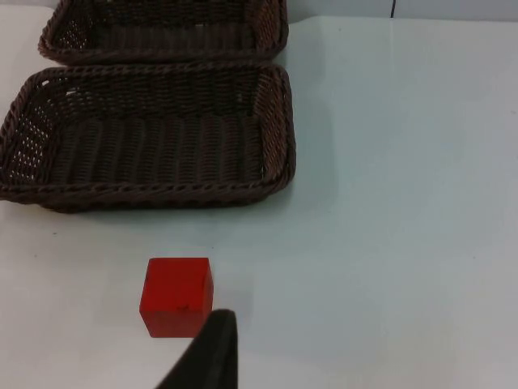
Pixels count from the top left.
### Can I get the width of the red cube near (177, 297)? Report lengths in millimetres.
About 58 mm.

### What's the z-distance of the red cube near (177, 297) from the camera? Report lengths in millimetres.
About 382 mm.

